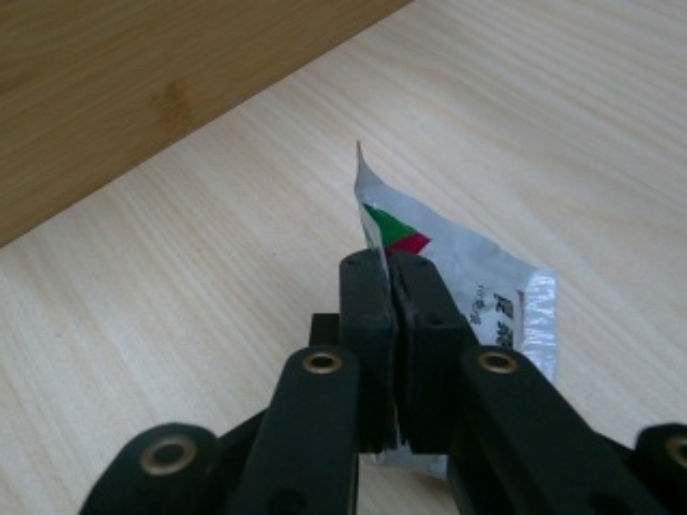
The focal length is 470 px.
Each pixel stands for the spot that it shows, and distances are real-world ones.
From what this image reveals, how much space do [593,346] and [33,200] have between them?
18.4 centimetres

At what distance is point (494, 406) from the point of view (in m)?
0.061

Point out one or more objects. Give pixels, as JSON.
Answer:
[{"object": "silver tea sachet", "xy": [473, 290]}]

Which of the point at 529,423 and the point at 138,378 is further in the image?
the point at 138,378

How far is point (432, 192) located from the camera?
0.537ft

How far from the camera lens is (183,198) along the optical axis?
0.167 m

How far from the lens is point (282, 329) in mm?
141

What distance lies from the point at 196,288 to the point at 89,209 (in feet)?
0.182

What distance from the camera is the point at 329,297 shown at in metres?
0.145

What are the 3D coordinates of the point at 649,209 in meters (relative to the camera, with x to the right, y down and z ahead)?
(0.103, -0.016, 0.156)

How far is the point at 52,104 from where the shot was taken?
0.141 metres

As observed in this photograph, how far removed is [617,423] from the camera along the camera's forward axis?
123 millimetres

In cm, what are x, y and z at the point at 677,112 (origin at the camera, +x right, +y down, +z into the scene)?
(12.8, -5.5, 17.7)

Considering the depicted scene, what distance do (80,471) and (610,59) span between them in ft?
0.787

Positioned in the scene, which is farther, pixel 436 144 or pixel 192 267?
pixel 436 144

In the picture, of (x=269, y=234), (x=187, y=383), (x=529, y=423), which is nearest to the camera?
(x=529, y=423)

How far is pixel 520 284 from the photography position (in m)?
0.127

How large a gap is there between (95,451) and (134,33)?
0.123 m
